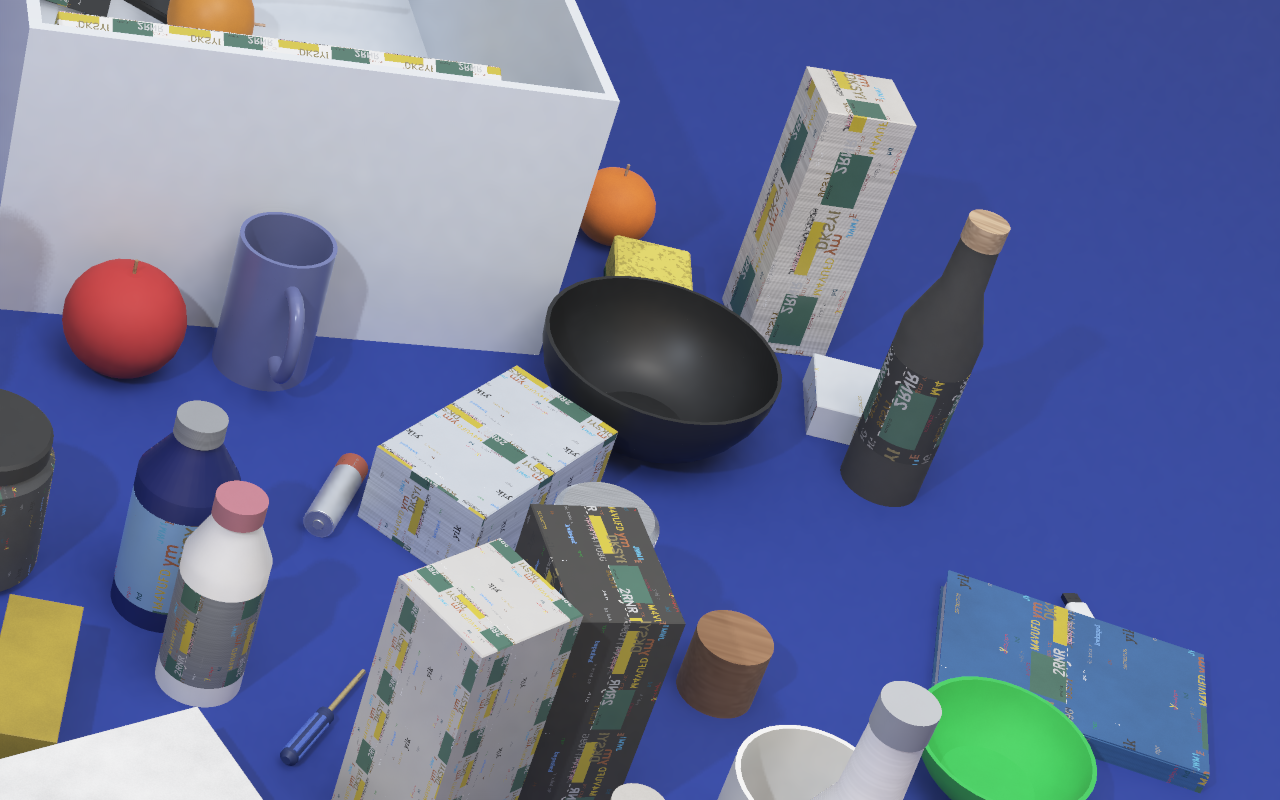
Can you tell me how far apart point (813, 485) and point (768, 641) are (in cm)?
25.5

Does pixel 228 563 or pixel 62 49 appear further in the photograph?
pixel 62 49

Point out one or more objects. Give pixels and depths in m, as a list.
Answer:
- cylinder [724,664]: 1.571 m
- battery [335,495]: 1.633 m

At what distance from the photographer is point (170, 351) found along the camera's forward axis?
1.68 meters

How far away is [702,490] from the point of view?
5.863 ft

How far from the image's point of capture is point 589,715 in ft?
4.64

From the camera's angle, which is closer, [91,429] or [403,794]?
[403,794]

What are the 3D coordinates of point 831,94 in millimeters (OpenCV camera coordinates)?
(140, -224, 1853)

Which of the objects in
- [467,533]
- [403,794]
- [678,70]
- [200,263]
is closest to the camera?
[403,794]

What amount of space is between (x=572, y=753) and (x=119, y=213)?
527mm

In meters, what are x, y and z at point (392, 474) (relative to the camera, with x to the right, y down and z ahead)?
(-0.159, 0.048, 1.623)

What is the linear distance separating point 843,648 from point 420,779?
0.43 m

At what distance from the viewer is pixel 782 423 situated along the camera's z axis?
6.179 ft

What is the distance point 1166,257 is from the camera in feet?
7.45

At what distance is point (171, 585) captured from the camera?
58.81 inches

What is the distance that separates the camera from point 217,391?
172.1 cm

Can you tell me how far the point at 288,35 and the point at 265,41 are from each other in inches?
16.21

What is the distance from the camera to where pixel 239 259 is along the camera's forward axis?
1694mm
